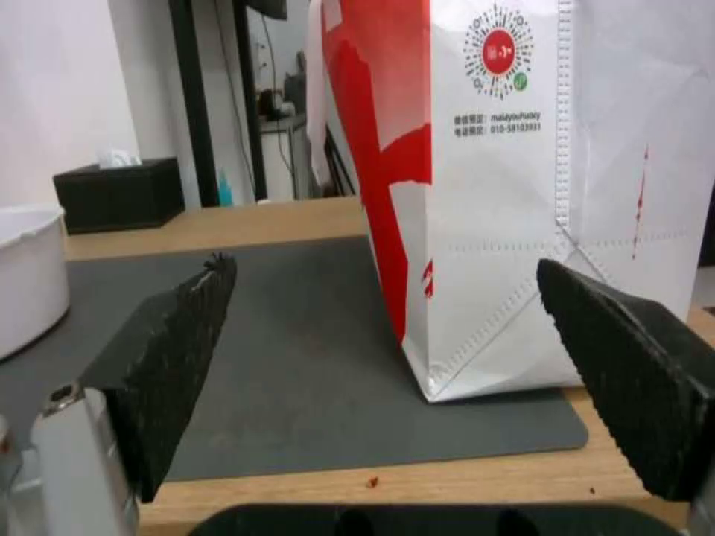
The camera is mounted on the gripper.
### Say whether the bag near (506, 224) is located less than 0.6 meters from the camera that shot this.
Yes

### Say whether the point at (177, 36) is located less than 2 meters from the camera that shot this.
Yes

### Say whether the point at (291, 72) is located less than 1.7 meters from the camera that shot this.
No

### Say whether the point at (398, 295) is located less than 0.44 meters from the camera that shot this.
Yes

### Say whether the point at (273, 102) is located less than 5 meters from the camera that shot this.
Yes

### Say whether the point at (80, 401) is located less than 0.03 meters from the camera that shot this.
No

